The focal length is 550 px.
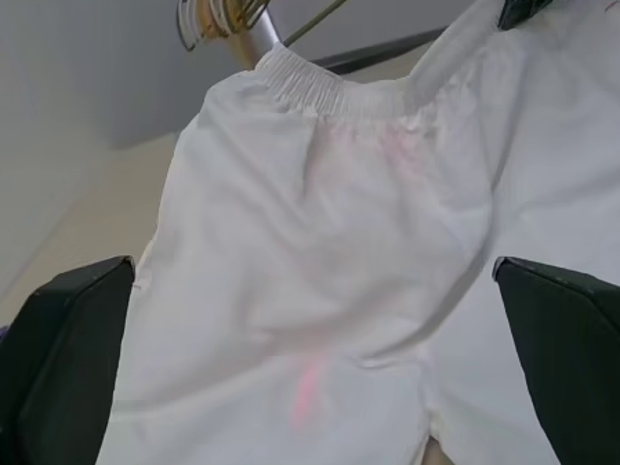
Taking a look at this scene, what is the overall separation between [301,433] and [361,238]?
4.58 inches

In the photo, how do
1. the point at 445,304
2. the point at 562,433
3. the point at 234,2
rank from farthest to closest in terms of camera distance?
the point at 234,2 → the point at 445,304 → the point at 562,433

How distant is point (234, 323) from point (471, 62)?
21.8 centimetres

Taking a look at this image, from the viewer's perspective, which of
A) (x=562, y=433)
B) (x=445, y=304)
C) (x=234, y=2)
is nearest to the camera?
(x=562, y=433)

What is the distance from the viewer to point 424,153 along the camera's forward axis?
340 millimetres

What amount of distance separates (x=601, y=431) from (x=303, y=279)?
0.26m

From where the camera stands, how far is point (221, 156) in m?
0.35

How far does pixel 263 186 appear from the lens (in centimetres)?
33.9

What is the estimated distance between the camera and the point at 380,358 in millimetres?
308

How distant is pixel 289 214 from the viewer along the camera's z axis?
13.18 inches

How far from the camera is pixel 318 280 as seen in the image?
0.33m

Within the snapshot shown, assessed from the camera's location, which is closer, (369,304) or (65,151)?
(369,304)

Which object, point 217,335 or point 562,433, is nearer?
point 562,433

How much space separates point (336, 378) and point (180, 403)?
3.83 inches

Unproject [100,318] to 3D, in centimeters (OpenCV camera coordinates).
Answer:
(-3.2, 1.3, 7.9)

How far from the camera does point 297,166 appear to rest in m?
0.34

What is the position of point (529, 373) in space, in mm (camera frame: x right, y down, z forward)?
(38, 25, 98)

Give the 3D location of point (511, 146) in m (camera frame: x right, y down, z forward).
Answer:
(0.120, -0.051, 0.336)

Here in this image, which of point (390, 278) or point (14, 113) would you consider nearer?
point (390, 278)

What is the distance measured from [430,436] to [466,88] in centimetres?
20.7

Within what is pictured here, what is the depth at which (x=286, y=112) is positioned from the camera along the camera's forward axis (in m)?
0.34

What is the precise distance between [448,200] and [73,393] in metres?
0.28

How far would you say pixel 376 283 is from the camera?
319 millimetres
